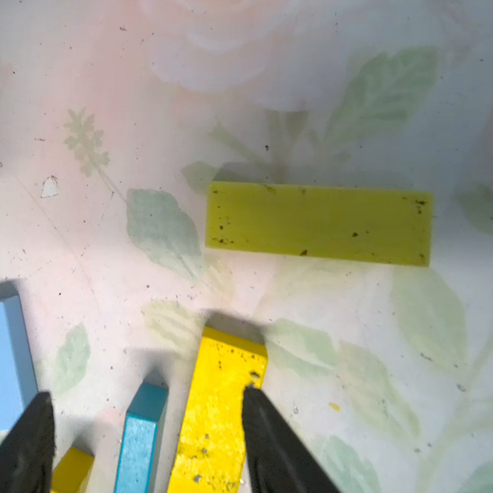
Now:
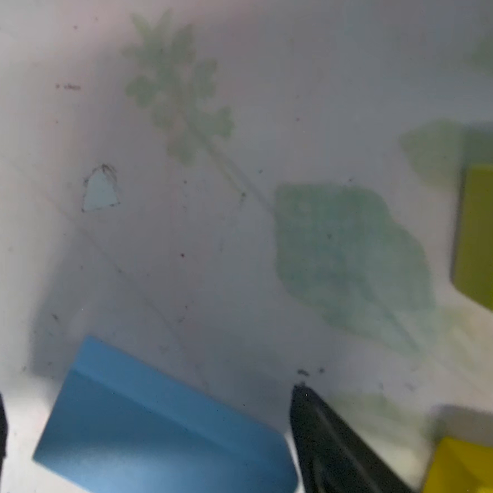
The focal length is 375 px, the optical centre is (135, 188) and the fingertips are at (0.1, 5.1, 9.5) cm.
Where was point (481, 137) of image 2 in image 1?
[217, 170]
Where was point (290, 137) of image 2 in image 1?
[134, 166]
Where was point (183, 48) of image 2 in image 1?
[89, 124]
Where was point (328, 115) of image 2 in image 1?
[150, 157]
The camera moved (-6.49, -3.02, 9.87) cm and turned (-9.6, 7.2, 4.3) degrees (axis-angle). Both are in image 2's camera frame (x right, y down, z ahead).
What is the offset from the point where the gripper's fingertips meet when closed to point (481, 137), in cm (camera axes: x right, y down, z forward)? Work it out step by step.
In image 1: (217, 170)
Lens distortion: small
With the camera's turn undone = (217, 170) rotated by (9.6, -7.2, -4.3) degrees = (166, 102)
Shift in x = 166 - 481 = -315 px
Pixels from centre = 166 - 135 = 31 px
Depth = (focal length × move right - pixels from centre × move ahead) / shift = (375 × (-6.49) - 31 × 9.87) / (-315) = (-2433.75 - 305.97) / (-315) = -2739.72 / (-315) = 8.7 cm
Right of the camera = (x - centre x) × depth / focal length = (481 - 135) × 8.7 / 375 = 8.0 cm
Down from the camera = (y - centre y) × depth / focal length = (137 - 188) × 8.7 / 375 = -1.2 cm
Offset = (right, down, depth) - fingertips = (8.0, -1.2, 8.7) - (0.1, 5.1, 9.5) = (7.9, -6.3, -0.8) cm
Between the fingers? no
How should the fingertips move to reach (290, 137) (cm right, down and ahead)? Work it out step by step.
In image 1: (134, 166)
Lens distortion: small
With the camera's turn undone = (134, 166) rotated by (9.6, -7.2, -4.3) degrees = (82, 103)
Shift in x = 82 - 290 = -208 px
Pixels from centre = 82 - 135 = -53 px
Depth = (focal length × move right - pixels from centre × move ahead) / shift = (375 × (-6.49) - (-53) × 9.87) / (-208) = (-2433.75 - (-523.11)) / (-208) = -1910.64 / (-208) = 9.2 cm
Right of the camera = (x - centre x) × depth / focal length = (290 - 135) × 9.2 / 375 = 3.8 cm
Down from the camera = (y - centre y) × depth / focal length = (137 - 188) × 9.2 / 375 = -1.3 cm
Offset = (right, down, depth) - fingertips = (3.8, -1.3, 9.2) - (0.1, 5.1, 9.5) = (3.7, -6.4, -0.3) cm
Between the fingers? no
